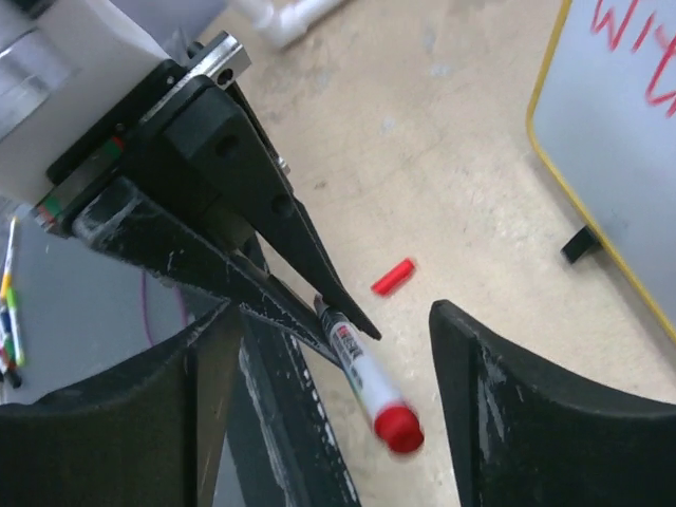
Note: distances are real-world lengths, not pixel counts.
spatial distance the point at column 219, row 399 to the point at column 507, row 236: 0.29 m
estimated depth of the point at column 12, row 346: 0.70 m
the point at column 270, row 33 observed depth: 0.52 m
